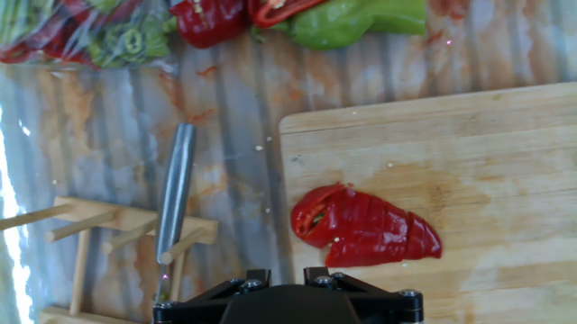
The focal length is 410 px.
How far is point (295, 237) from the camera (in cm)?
38.1
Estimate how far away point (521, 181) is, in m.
0.37
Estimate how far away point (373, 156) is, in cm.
37.5
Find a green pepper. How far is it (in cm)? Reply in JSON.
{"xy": [329, 26], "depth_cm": 36.3}
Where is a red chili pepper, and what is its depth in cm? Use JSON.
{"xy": [213, 22], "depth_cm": 35.7}
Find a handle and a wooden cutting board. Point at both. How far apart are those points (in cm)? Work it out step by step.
Handle: pixel (177, 180), depth ≈ 36.3 cm
Wooden cutting board: pixel (465, 157), depth ≈ 37.0 cm
Offset in the image plane ≈ 26.1 cm
Depth offset = 37.0 - 36.3 = 0.7 cm
Distance = √(offset in the image plane² + depth offset²) = √(26.1² + 0.7²) = 26.1 cm
